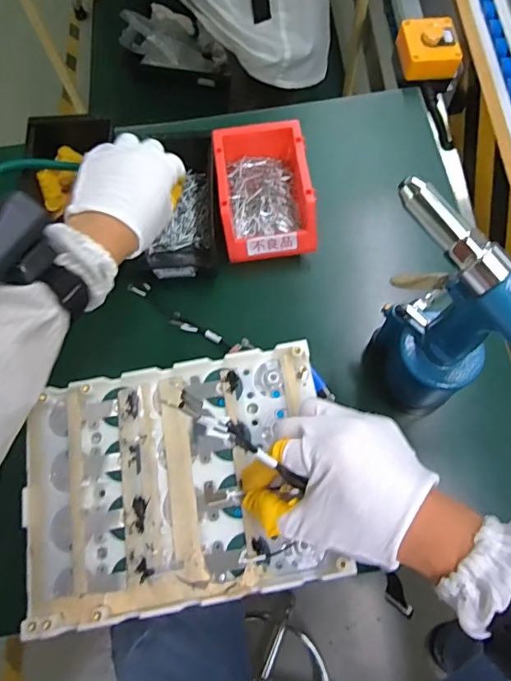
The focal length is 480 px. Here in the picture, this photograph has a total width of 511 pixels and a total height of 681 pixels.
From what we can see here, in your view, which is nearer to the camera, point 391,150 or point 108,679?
point 108,679

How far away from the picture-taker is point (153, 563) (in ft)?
1.168

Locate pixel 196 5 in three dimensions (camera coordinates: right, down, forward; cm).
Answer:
(-10.5, -60.4, 84.6)

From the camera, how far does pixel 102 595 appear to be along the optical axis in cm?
35.3

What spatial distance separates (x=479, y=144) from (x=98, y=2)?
1.842 m

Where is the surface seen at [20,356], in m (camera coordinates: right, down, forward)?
(-0.155, 0.010, 0.322)

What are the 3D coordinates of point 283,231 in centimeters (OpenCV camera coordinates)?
(3.4, -13.4, 57.9)

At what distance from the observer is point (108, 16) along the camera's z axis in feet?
6.341

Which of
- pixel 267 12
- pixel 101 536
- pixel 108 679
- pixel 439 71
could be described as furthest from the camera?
pixel 267 12

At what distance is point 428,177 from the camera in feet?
2.354

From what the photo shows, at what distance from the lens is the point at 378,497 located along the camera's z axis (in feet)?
0.965

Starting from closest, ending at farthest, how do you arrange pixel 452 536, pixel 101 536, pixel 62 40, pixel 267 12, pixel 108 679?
pixel 452 536, pixel 101 536, pixel 108 679, pixel 267 12, pixel 62 40

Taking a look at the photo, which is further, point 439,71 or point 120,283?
point 439,71

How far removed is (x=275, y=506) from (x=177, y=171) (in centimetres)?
31.9

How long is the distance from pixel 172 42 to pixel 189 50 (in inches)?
2.53

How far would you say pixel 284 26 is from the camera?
0.846 meters

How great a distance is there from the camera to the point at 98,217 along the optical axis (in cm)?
41.5

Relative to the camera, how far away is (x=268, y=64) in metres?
0.873

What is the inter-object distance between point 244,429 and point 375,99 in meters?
0.559

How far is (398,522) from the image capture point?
11.59 inches

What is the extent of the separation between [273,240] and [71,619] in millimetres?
417

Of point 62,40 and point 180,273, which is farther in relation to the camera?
point 62,40

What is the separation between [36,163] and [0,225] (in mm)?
297
